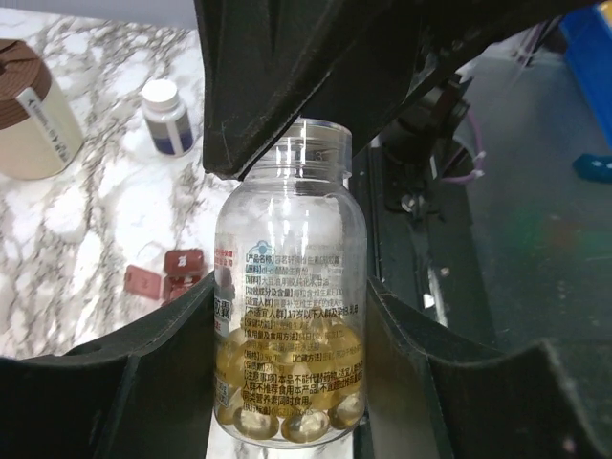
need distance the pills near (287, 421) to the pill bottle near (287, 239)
Approximately 5.1 cm.
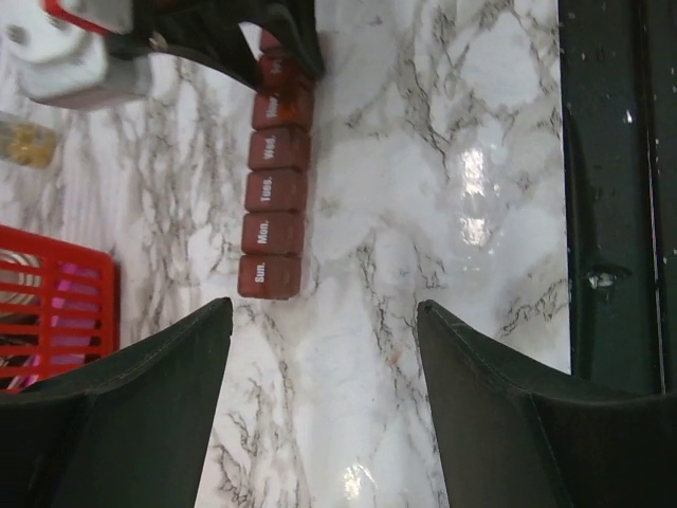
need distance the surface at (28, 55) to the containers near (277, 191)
Approximately 14.8 cm.
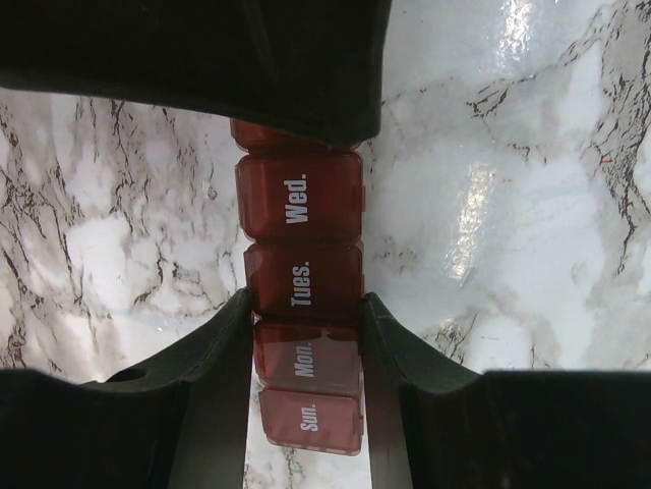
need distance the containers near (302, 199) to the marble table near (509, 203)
Approximately 7.4 cm.
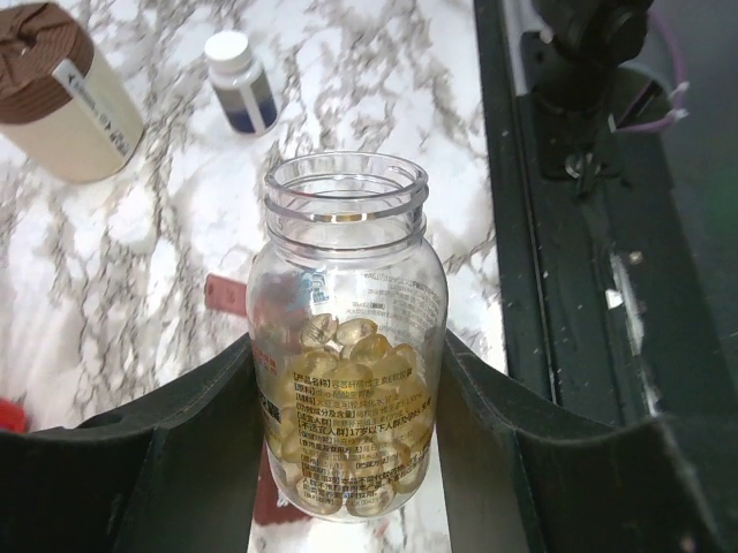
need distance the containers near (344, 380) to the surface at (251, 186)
Approximately 36.3 cm.
